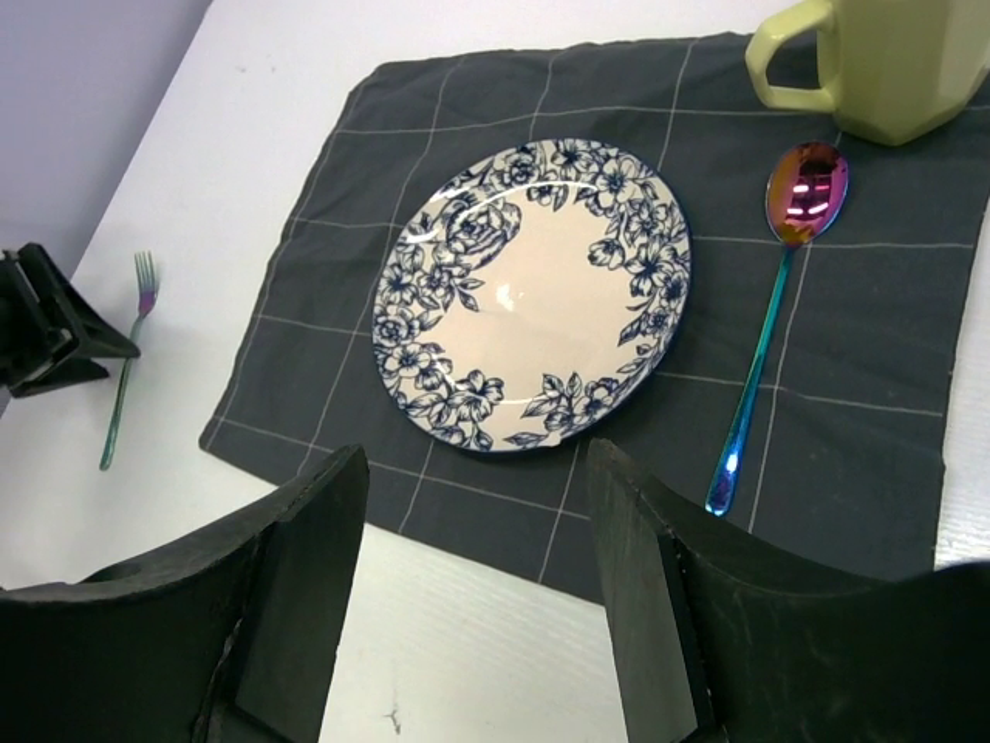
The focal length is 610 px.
Along the tool's pointing axis, how far past the tip is the plate at pixel (x=534, y=294)? Around 20.9cm to go.
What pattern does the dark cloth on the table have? It has a grid of thin, light lines.
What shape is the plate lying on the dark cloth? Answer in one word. Round
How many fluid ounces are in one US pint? 16 fluid ounces
How far apart sideways are the gripper tips and the plate at pixel (x=534, y=294), and in what direction? Something like 3.0cm to the right.
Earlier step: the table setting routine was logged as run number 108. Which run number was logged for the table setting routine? Run number 108
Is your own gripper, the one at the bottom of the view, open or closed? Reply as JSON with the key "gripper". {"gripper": "open"}
